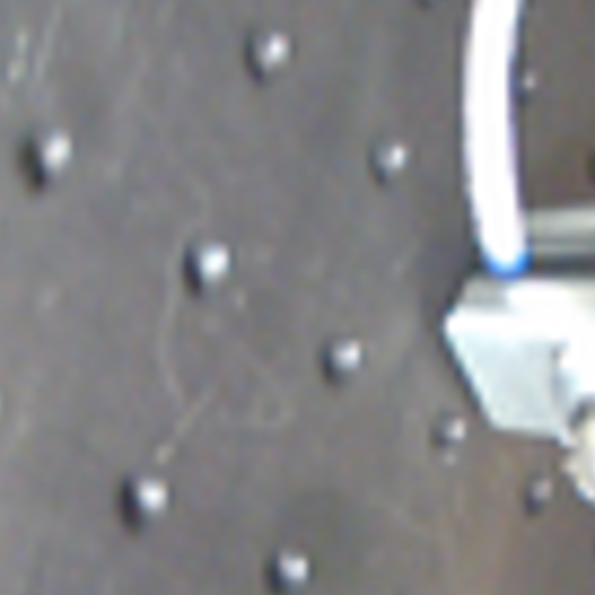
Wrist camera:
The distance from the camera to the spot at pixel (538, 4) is 6.5 in.
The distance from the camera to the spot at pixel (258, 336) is 5.1 in.
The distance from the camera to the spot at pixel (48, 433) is 4.4 in.
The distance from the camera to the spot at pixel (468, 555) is 6.0 in.
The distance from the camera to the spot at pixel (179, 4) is 4.8 in.
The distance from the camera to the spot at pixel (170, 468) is 4.7 in.
